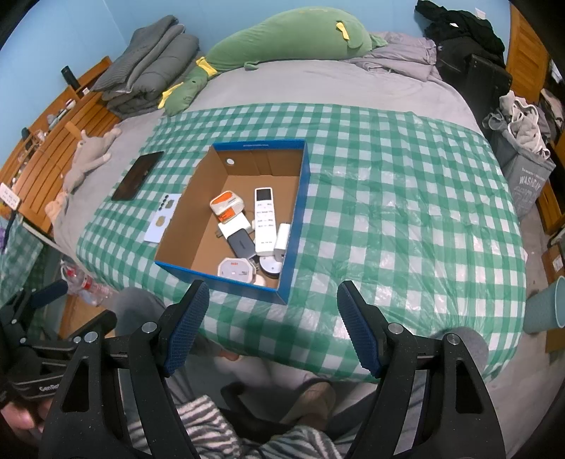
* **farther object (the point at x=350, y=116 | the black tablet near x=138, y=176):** black tablet near x=138, y=176
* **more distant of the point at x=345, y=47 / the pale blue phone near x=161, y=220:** point at x=345, y=47
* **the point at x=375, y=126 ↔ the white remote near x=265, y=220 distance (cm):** 43.0
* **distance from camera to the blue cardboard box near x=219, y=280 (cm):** 30.7
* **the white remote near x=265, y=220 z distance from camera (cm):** 42.8
